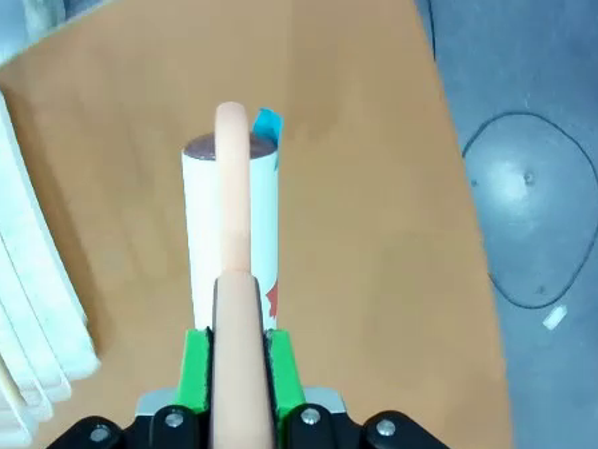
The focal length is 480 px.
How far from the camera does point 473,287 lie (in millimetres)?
424

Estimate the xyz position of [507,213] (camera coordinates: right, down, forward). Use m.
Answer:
(0.458, -0.027, 0.991)

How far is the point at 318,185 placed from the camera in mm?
414

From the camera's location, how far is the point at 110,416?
50.6 cm

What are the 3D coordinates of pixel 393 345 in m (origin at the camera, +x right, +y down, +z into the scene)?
(0.091, 0.114, 0.444)

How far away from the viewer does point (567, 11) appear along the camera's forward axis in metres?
0.870

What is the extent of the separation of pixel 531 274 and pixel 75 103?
0.987 meters

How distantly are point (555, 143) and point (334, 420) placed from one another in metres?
1.026

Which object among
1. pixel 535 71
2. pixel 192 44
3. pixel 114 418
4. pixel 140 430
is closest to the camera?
pixel 140 430

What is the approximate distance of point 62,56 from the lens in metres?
0.403

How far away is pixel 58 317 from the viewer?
0.472 m

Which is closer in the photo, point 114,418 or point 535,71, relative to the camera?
point 114,418

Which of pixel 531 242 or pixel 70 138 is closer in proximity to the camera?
pixel 70 138

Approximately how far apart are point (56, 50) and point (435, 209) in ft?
1.248

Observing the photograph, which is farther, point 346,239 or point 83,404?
point 83,404

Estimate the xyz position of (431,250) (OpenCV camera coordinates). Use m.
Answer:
(0.118, 0.023, 0.419)

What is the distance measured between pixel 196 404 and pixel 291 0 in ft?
1.149

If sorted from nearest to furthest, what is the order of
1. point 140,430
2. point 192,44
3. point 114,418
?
point 140,430 < point 192,44 < point 114,418

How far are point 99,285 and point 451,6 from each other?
2.788 ft

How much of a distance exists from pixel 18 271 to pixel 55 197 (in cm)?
10.1

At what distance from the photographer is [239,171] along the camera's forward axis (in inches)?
6.97

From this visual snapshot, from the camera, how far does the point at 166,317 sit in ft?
1.517

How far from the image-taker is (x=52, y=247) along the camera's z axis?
1.449 feet
